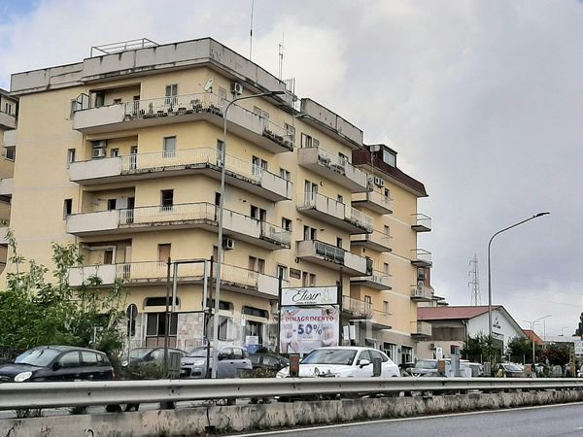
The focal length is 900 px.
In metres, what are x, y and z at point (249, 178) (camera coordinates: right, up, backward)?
(-2.40, 2.29, -51.28)

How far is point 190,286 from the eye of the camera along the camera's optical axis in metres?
48.4

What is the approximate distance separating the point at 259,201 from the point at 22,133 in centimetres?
1520

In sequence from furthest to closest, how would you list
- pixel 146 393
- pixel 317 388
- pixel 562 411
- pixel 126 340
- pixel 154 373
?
pixel 126 340 > pixel 154 373 > pixel 562 411 > pixel 317 388 > pixel 146 393

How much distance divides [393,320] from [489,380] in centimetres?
4966

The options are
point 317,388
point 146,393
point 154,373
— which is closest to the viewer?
point 146,393

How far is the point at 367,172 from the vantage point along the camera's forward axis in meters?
70.4

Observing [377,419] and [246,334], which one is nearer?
[377,419]

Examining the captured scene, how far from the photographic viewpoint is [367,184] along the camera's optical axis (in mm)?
65812

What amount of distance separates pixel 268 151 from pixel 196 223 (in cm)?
949

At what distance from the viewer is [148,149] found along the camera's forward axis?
5038 centimetres

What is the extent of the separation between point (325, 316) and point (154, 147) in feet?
49.8

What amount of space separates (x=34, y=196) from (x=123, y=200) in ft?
21.0

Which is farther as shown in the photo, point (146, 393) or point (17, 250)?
point (17, 250)

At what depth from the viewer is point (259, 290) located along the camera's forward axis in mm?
51344

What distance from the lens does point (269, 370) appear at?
35938mm

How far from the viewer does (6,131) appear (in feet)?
186

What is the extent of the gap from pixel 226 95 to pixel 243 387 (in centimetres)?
3729

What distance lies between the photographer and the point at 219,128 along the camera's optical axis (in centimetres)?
5016

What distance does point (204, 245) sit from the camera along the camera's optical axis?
48875mm

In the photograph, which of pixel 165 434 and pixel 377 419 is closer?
pixel 165 434

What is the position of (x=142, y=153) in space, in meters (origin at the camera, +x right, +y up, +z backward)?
(-8.24, 3.57, -49.97)

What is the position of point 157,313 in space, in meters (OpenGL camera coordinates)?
(-7.21, -5.11, -48.81)
